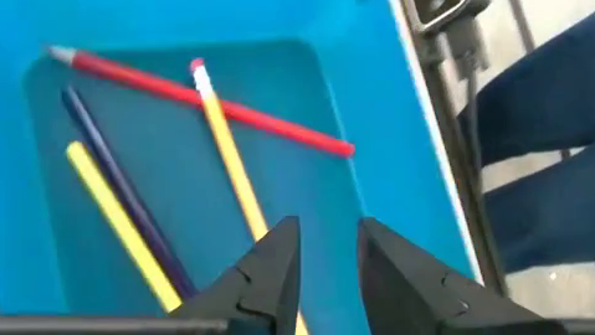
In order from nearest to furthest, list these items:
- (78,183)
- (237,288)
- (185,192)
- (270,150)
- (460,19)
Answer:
(237,288) < (78,183) < (185,192) < (270,150) < (460,19)

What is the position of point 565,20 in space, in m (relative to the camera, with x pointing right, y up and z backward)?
(1.284, 0.704, -1.904)

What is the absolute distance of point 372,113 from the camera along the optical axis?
23.3cm

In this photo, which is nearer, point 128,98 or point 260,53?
point 128,98

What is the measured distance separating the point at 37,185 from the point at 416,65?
252 millimetres

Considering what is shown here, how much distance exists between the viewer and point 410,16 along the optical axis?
29.1cm

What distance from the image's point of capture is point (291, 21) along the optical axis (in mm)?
238

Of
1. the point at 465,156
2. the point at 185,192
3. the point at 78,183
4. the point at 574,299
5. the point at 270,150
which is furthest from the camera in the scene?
the point at 574,299

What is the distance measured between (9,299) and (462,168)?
0.895 ft

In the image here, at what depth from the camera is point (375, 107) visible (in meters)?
0.230

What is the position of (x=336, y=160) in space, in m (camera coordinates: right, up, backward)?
(0.025, 0.004, -0.260)

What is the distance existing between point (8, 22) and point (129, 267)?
0.120m

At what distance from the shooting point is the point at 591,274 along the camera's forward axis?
4.669ft

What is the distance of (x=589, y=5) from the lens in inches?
79.43

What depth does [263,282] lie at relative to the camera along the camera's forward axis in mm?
70

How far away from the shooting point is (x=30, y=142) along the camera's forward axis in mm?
189

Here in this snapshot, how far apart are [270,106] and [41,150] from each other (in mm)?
123

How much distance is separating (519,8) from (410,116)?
193.8cm

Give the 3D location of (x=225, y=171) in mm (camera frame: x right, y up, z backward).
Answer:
(-41, -2, -228)

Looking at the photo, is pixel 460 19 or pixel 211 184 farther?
pixel 460 19

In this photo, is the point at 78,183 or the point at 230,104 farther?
the point at 230,104

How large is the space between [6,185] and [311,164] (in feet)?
0.510

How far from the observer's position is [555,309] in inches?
51.65
